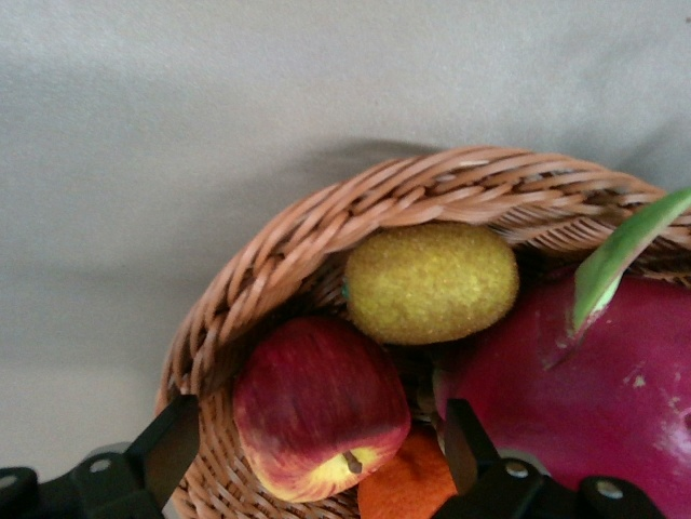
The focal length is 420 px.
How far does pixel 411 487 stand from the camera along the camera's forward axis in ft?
0.62

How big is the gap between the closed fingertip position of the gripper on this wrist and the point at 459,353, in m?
0.06

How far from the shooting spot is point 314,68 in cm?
17.7

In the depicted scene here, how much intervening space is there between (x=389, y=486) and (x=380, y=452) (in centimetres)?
4.5

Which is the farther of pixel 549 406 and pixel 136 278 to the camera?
pixel 136 278

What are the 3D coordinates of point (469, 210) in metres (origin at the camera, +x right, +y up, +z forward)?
(0.044, 0.020, 0.152)

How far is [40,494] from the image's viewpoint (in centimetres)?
9.9

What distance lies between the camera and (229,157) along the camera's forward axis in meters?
0.19

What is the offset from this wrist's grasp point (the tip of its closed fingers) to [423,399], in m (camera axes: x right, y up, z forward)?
(0.046, -0.003, 0.036)

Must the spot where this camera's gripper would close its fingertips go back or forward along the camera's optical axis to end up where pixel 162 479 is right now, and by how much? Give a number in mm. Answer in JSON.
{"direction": "back", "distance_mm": 42}

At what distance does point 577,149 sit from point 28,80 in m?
0.24

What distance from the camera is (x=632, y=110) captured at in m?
0.19

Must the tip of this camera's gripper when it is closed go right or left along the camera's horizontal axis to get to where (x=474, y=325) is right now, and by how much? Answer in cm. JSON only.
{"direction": "right", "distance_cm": 5.6}

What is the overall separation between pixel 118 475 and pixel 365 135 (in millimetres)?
154

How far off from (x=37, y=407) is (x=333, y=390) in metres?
0.19

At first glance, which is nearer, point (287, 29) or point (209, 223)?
point (287, 29)

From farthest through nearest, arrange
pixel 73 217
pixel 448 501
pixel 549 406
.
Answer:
pixel 73 217 → pixel 549 406 → pixel 448 501

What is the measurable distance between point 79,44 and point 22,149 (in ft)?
0.17

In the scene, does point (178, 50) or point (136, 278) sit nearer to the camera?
point (178, 50)

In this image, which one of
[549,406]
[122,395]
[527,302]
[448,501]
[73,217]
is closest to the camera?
[448,501]

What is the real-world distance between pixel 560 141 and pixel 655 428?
0.424 feet

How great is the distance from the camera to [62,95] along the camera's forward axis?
0.17 m

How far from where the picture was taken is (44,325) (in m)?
0.21

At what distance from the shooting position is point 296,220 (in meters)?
0.13

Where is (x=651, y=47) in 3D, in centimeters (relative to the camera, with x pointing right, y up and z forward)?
(13.3, 9.5, 18.3)

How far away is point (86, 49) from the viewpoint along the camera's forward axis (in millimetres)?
169

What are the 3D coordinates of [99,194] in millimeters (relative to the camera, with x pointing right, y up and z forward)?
(-114, 32, 190)
